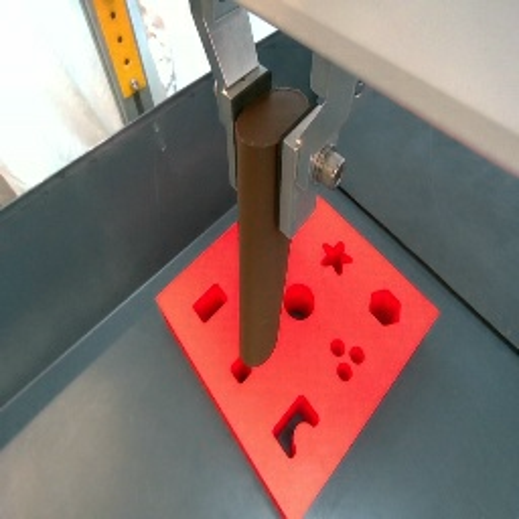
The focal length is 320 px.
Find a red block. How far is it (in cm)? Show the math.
Position in the image: (349, 321)
Edges: (222, 413), (379, 255)
Span in the image = sqrt((379 - 222)**2 + (413 - 255)**2) = 223 px
True span ~ 22.8 cm
Depth = focal length * true span / span in the image = 320 * 22.8 / 223 = 32.7 cm
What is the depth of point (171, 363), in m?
0.39
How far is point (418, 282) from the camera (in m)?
0.42
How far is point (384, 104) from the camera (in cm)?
44.9
